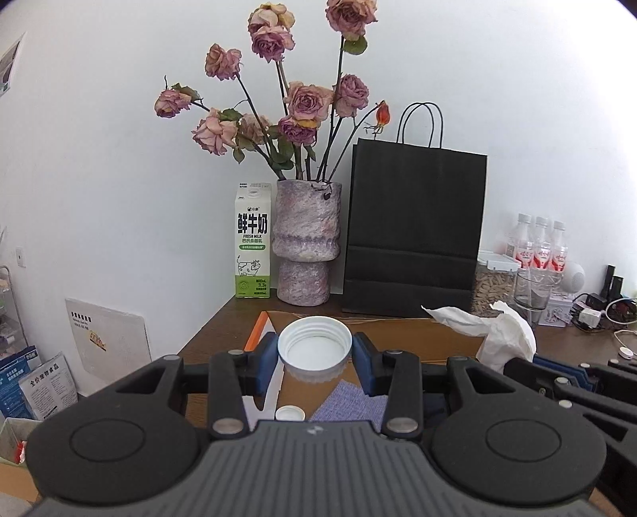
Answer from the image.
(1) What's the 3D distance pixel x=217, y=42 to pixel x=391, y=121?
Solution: 47.8 cm.
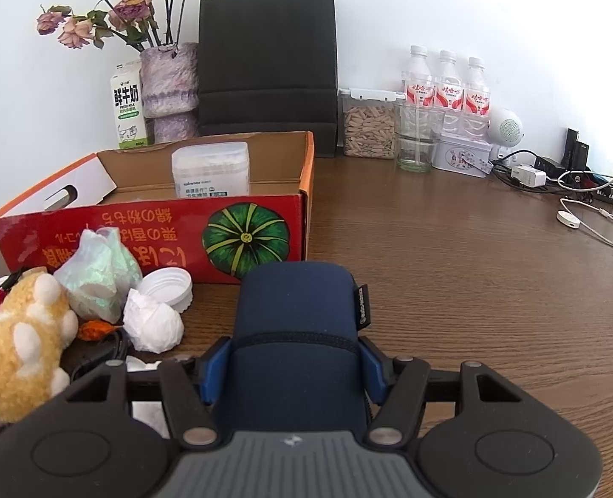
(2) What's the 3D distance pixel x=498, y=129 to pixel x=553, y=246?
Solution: 33.9 cm.
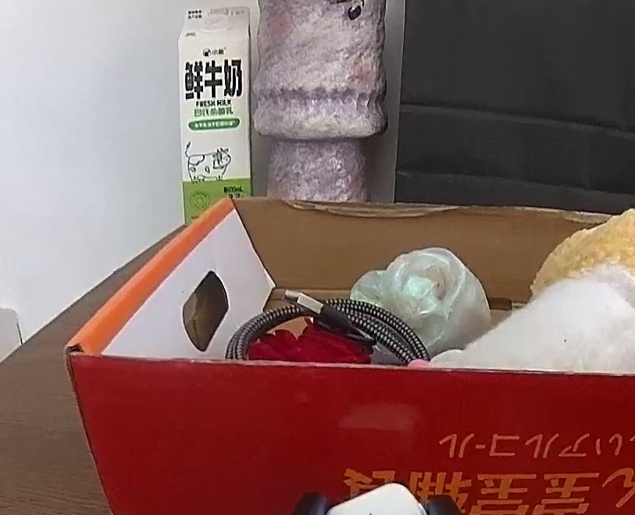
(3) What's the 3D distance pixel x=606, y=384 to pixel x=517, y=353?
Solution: 3.6 cm.
